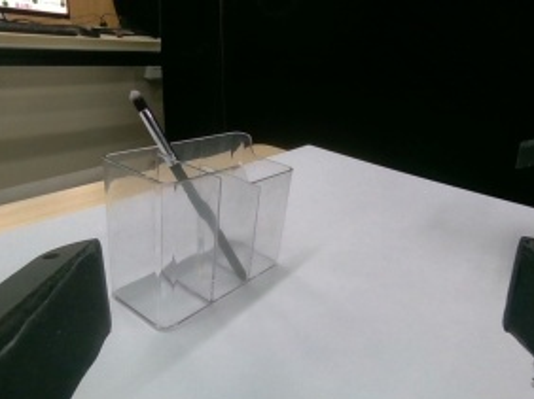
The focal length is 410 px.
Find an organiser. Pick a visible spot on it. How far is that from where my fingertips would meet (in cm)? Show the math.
Where the fingertips would meet: at (302, 250), depth ≈ 11.2 cm
Organiser: at (190, 227), depth ≈ 24.2 cm
Forward = object depth - fingertip depth = 24.2 - 11.2 = 13.0 cm
Right of the fingertips ≈ -5.4 cm
Down from the fingertips ≈ -0.6 cm
Distance = √(forward² + right² + down²) = √(13.0² + (-5.4)² + (-0.6)²) = 14.1 cm
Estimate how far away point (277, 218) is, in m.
0.319
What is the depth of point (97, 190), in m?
0.497
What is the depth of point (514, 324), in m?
0.081
